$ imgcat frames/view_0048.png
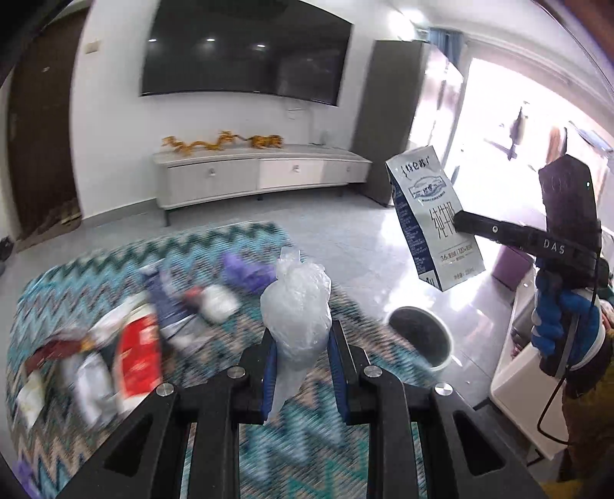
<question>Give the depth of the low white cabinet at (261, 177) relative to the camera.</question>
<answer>About 148.8cm</answer>
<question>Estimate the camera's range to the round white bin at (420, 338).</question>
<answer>About 69.3cm</answer>
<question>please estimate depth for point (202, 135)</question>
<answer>About 127.8cm</answer>
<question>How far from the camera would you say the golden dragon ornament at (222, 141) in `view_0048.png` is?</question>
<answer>About 132.4cm</answer>
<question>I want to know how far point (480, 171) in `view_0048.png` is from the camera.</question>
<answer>About 285.9cm</answer>
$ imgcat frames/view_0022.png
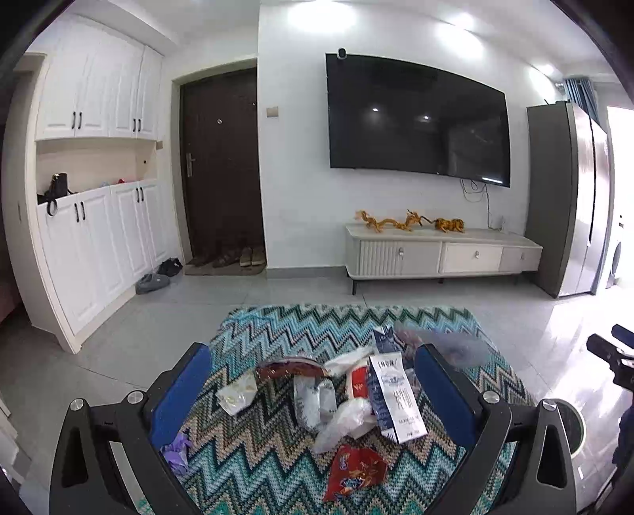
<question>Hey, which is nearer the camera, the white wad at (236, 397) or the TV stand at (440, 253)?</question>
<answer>The white wad</answer>
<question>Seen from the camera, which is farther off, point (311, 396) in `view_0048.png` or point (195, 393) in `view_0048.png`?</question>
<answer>Point (311, 396) in `view_0048.png`</answer>
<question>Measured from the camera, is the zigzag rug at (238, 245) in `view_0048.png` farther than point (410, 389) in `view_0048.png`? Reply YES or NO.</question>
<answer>YES</answer>
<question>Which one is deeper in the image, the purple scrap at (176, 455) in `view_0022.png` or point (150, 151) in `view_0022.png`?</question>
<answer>Point (150, 151) in `view_0022.png`</answer>
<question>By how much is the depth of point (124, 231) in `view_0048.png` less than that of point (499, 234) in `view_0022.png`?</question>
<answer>43.9cm</answer>
